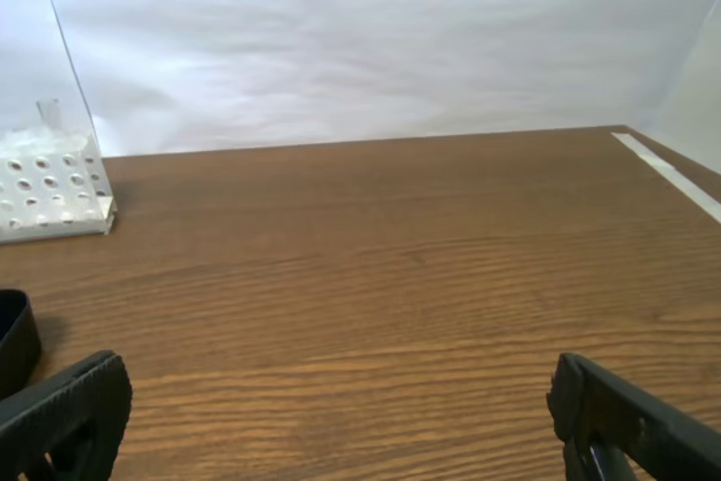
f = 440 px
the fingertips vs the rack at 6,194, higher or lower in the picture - Lower.
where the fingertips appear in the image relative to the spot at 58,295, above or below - Below.
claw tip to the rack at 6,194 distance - 42.9cm.
